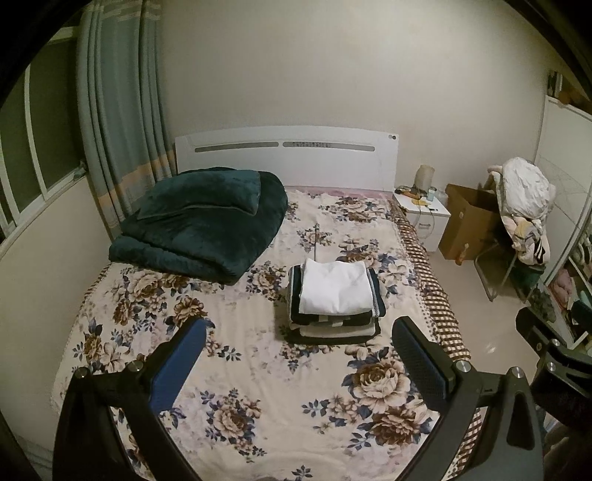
1. How much farther from the viewer is the spot at <447, 242> than the stack mid-bed near <229, 374> (m)?
roughly 1.06 metres
2. Distance of the spot at <187, 176> from the lens (m)?
roughly 1.15 metres
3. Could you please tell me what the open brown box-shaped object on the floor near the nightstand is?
A cardboard box
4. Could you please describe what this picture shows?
The picture shows a bedroom seen from above, with robot grippers in the foreground over a bed with a floral cover, a stack of folded fabric and a dark green blanket, along with a curtained window and a nightstand.
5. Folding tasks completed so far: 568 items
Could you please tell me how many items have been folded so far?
So far, 568 items have been folded.
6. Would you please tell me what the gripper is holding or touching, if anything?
The grippers do not appear to be holding anything.
